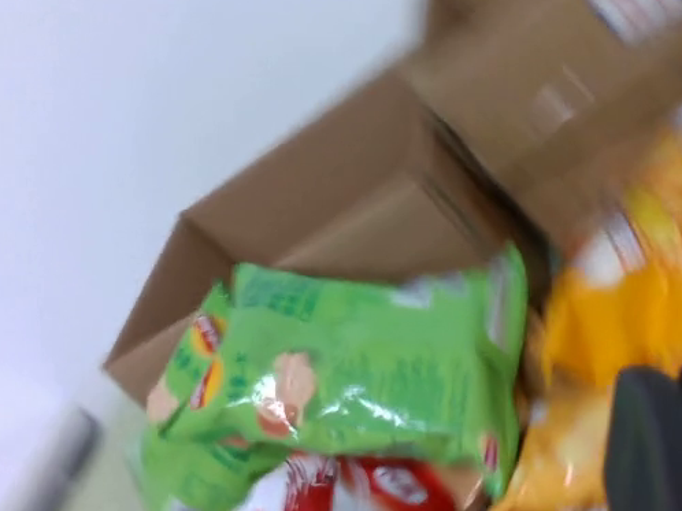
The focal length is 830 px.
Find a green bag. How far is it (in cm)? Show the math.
Location: (344, 373)
Opposite edges: (230, 322), (514, 373)
Size in pixels = √((514 - 230)² + (373 - 322)²) = 289 px
Actual size ≈ 16.8 cm
Depth = focal length × actual size / size in pixels = 830 × 16.8 / 289 = 48.2 cm
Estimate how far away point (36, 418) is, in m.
1.01
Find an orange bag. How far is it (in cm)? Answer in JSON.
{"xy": [673, 270], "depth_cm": 40.3}
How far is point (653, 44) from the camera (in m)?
0.44
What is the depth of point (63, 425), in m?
0.95
